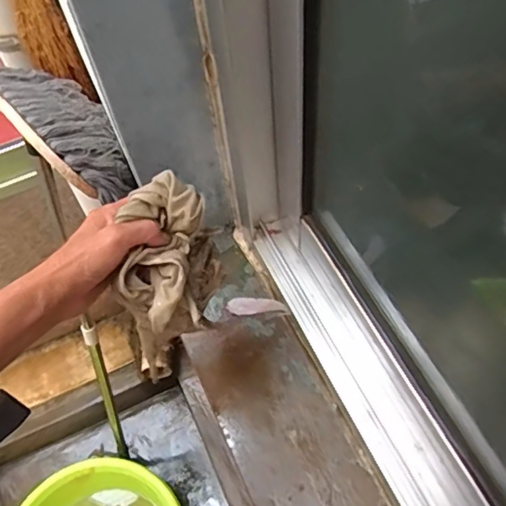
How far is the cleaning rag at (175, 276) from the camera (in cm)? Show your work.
Edge pixels: (164, 170), (164, 377)
Real span ≈ 18.4 cm
Span in the image = 377 - 170 = 207 px
Focal length ≈ 540 px
Distance from the camera = focal length × real span / span in the image = 540 × 18.4 / 207 = 48.0 cm
